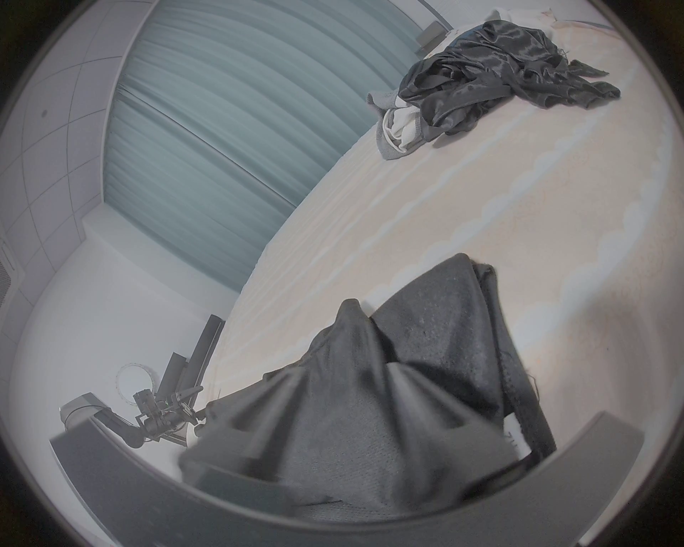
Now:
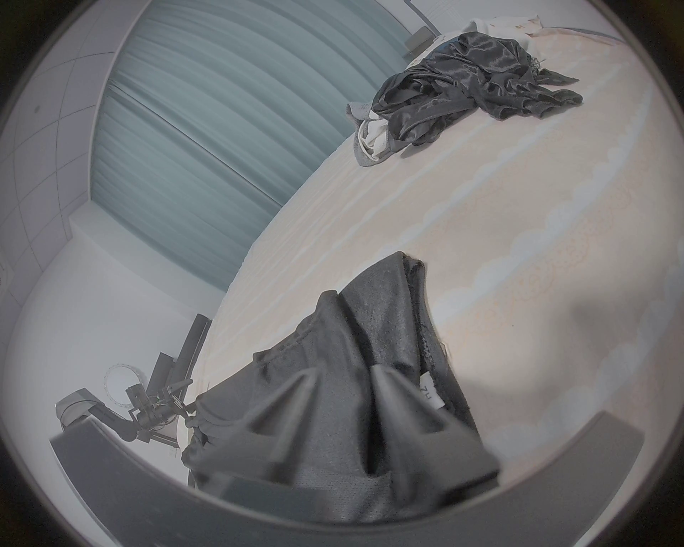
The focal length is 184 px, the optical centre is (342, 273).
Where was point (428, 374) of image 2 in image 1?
[513, 416]
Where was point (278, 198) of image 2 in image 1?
[293, 200]
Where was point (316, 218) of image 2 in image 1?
[336, 217]
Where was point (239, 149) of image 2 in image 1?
[252, 150]
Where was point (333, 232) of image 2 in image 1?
[360, 231]
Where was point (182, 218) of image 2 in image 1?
[196, 219]
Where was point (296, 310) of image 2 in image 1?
[319, 321]
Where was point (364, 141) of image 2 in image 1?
[389, 132]
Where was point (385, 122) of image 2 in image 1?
[414, 109]
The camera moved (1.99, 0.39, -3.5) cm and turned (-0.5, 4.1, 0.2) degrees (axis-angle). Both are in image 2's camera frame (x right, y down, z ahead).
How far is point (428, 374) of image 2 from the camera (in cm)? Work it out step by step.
Same point in image 1: (513, 416)
Lens distortion: too large to triangulate
Estimated depth ≈ 8.4 cm
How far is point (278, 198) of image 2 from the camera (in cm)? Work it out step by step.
Same point in image 1: (293, 200)
Lens distortion: small
Without the rotation = (293, 200) rotated by (0.5, -4.1, -0.2) degrees = (278, 197)
Parallax in y = 197 − 198 = -1 px, too small to triangulate
Estimated depth ≈ 154.1 cm
